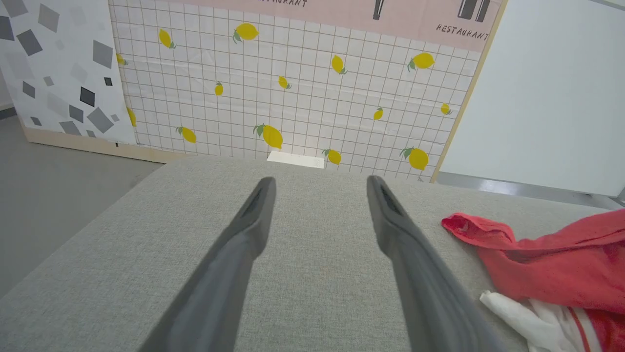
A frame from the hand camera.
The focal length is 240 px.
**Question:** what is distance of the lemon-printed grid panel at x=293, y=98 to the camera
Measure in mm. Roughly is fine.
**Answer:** The camera is 896 mm from the lemon-printed grid panel at x=293, y=98.

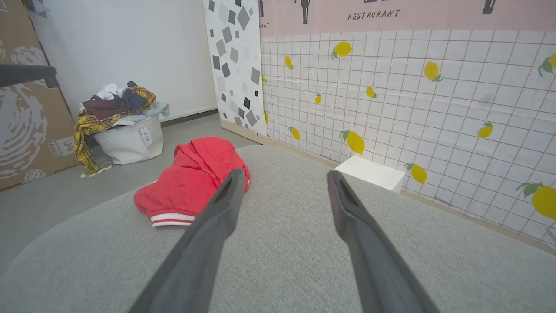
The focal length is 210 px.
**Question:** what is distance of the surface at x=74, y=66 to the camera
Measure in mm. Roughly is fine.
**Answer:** The camera is 1332 mm from the surface at x=74, y=66.

